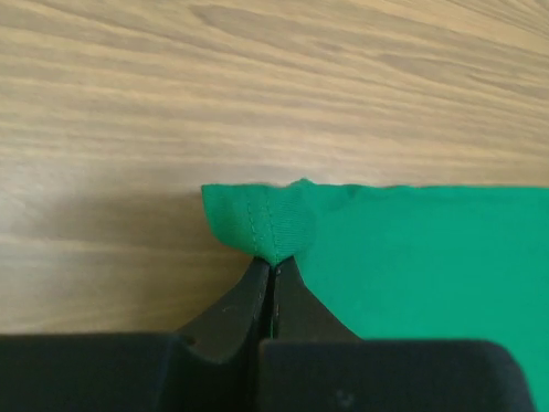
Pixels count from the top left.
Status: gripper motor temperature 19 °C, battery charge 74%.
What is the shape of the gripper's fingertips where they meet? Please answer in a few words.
Tapered to a point
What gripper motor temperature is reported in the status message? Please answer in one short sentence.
The reported gripper motor temperature is 19 °C.
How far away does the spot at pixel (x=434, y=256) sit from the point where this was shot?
Approximately 0.274m.
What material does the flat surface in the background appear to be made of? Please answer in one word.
Wood
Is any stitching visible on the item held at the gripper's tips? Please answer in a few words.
Yes, stitching is visible.
